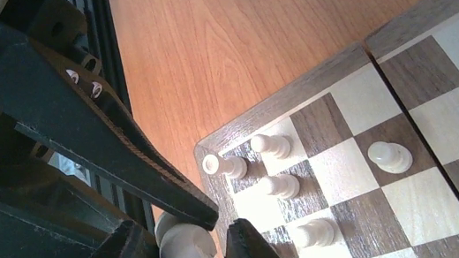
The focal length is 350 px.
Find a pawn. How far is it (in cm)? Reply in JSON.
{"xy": [393, 157], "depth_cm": 17.1}
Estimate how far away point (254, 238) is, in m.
0.08
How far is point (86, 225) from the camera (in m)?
0.11
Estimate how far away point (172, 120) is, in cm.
34.0
